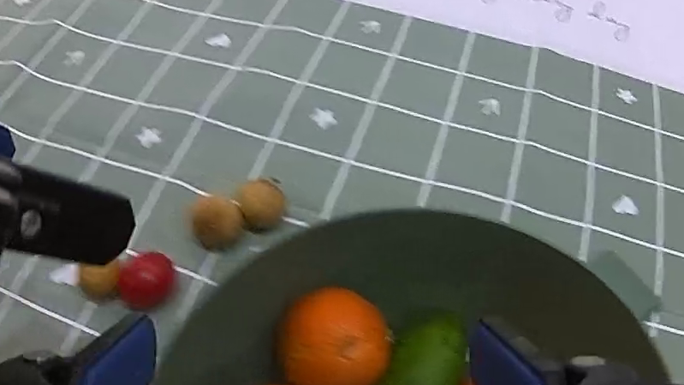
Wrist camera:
If the small red fruit @ x=145, y=278 were slid straight up to the top edge of the photo, would it still be in the right half?
no
Say someone nudges the brown fruit @ x=217, y=219 straight toward the middle of the picture. Would it slide right or left?
right
Which image half, right or left, should the arm drop a lid in so it is on the other side from the brown fruit @ x=217, y=219?
right
If I poke the small red fruit @ x=145, y=278 on its right side, will it slide toward the centre of the photo?
no
